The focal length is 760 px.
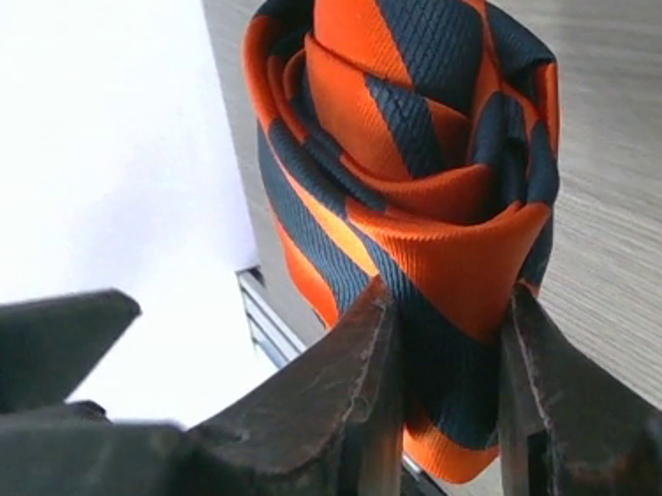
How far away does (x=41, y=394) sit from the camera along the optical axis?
0.31 m

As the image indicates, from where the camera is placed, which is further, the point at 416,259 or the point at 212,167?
the point at 212,167

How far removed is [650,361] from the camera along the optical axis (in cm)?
23.2

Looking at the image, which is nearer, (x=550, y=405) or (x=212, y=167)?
(x=550, y=405)

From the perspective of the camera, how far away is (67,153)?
654 millimetres

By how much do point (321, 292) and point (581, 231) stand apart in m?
0.14

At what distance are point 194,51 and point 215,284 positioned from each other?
0.728ft

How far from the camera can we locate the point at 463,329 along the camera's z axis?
0.398ft

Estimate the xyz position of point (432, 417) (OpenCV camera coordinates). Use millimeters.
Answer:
(17, 29, 129)

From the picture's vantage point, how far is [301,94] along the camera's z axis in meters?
0.14

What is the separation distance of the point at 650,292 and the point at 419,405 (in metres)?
0.12

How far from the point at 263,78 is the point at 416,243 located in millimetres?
48

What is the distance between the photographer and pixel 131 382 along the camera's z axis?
75.7 centimetres

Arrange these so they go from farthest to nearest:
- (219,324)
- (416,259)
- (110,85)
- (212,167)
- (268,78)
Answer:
1. (219,324)
2. (212,167)
3. (110,85)
4. (268,78)
5. (416,259)

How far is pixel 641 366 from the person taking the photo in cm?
23.8

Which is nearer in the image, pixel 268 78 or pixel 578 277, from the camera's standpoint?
pixel 268 78

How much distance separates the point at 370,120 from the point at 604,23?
0.11 m

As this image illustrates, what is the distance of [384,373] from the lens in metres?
0.11

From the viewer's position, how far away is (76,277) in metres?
0.70

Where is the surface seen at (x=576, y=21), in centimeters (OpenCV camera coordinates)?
(7.3, -6.7, 21.4)

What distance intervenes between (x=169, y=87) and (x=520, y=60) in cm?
56.7

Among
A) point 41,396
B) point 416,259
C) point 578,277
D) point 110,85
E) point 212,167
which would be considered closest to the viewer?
point 416,259

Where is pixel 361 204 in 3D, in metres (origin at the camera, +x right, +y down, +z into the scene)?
(0.005, -0.007, 0.123)
